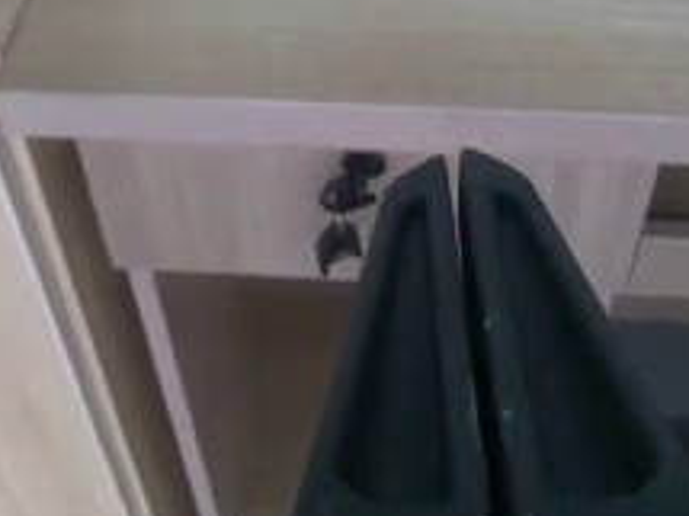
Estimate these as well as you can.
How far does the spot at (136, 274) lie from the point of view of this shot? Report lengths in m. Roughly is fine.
0.57 metres from the camera.

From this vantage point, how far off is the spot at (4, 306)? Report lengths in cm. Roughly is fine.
Somewhere near 55 centimetres.

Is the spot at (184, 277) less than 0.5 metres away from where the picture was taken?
nope

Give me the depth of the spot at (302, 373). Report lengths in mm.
The camera is 945 millimetres from the spot at (302, 373).

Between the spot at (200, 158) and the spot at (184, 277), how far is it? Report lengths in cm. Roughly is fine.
approx 16 centimetres

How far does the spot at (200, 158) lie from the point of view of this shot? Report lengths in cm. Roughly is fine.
Depth: 48 centimetres.

